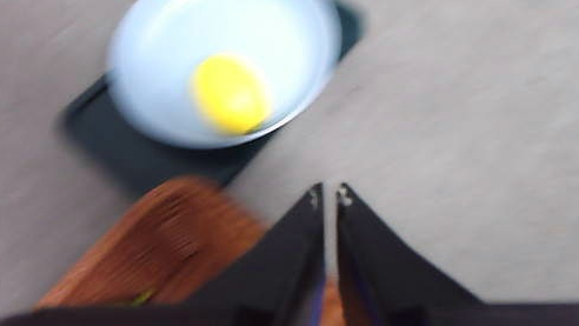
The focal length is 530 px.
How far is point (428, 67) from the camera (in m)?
0.508
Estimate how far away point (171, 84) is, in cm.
50.6
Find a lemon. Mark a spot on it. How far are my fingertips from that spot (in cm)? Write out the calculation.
Where the fingertips would meet: at (329, 201), depth ≈ 13.3 cm
Lemon: at (232, 93), depth ≈ 44.4 cm
Forward = object depth - fingertip depth = 44.4 - 13.3 = 31.1 cm
Right of the fingertips ≈ -8.1 cm
Down from the fingertips ≈ -2.7 cm
Distance = sqrt(forward^2 + right^2 + down^2) = sqrt(31.1^2 + (-8.1)^2 + (-2.7)^2) = 32.3 cm
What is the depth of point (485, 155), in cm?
45.9
